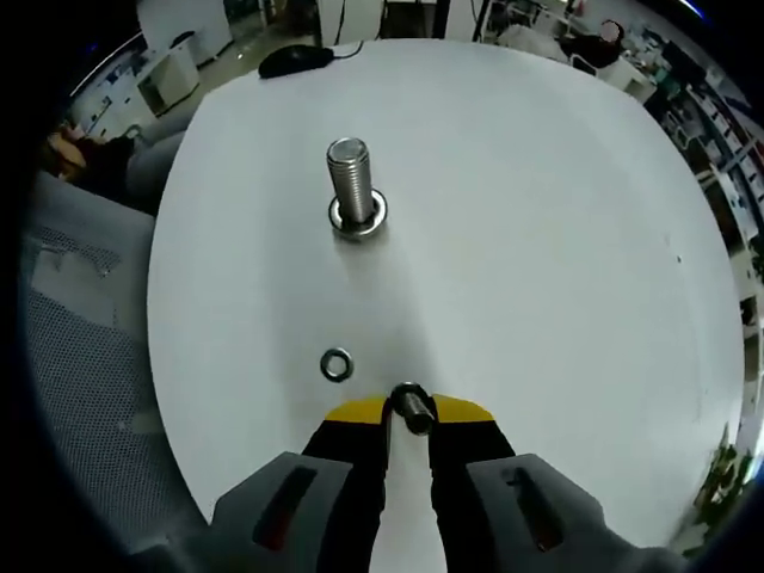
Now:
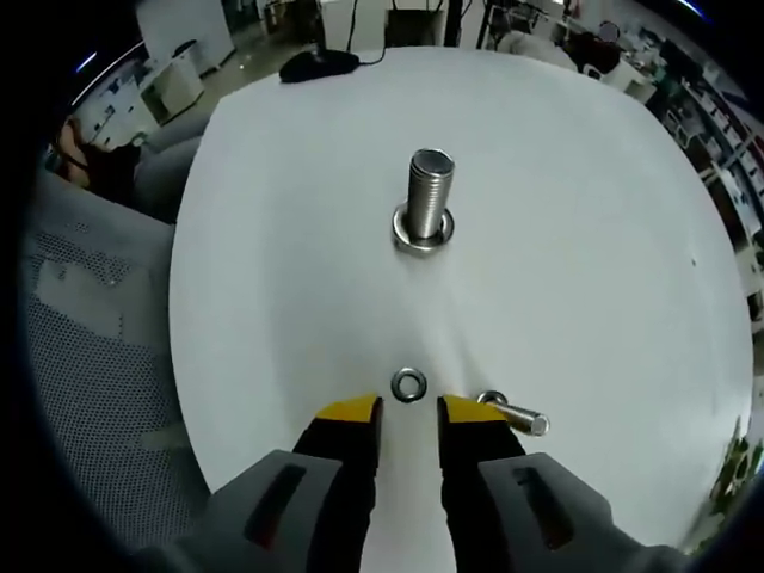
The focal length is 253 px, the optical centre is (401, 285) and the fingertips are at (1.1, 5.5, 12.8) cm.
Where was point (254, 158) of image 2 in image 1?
[228, 153]
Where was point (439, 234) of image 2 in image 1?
[372, 219]
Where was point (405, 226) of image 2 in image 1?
[340, 213]
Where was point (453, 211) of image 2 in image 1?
[387, 197]
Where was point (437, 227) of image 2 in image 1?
[369, 212]
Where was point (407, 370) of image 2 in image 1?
[336, 349]
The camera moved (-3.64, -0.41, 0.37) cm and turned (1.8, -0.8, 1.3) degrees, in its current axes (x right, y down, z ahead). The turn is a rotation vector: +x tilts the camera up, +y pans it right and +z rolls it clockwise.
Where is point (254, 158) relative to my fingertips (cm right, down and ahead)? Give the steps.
Match in image 1: (228, 153)
Lens distortion: too large to triangulate
Depth ~ 18.2 cm
Right of the camera ~ -13.5 cm
Down from the camera ~ -11.7 cm
Offset = (right, down, depth) - fingertips = (-13.5, -11.7, 18.2) - (1.1, 5.5, 12.8) = (-14.6, -17.2, 5.4) cm
Between the fingers? no
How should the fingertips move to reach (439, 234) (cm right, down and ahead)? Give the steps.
Match in image 1: (372, 219)
Lens distortion: small
Without the rotation = (372, 219) rotated by (-1.8, 0.8, -1.3) degrees = (374, 228)
Parallax in x = 374 - 439 = -65 px
Pixels from centre = 374 - 401 = -27 px
Depth = (focal length * move right - pixels from centre * move ahead) / parallax = (253 * (-3.64) - (-27) * 0.37) / (-65) = (-920.92 - (-9.99)) / (-65) = -910.93 / (-65) = 14.0 cm
Right of the camera = (x - centre x) * depth / focal length = (439 - 401) * 14.0 / 253 = 2.1 cm
Down from the camera = (y - centre y) * depth / focal length = (234 - 285) * 14.0 / 253 = -2.8 cm
Offset = (right, down, depth) - fingertips = (2.1, -2.8, 14.0) - (1.1, 5.5, 12.8) = (1.0, -8.3, 1.2) cm
Between the fingers? no
